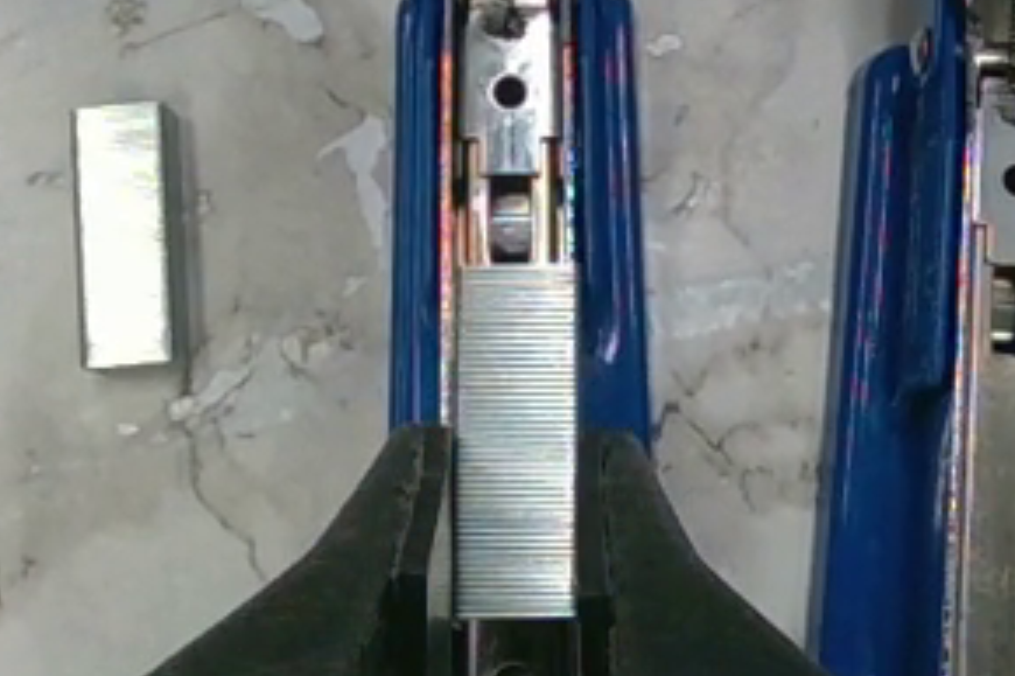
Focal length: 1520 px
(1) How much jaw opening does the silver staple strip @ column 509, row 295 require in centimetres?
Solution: 1.1
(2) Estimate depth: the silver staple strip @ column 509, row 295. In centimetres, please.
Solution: 15.4
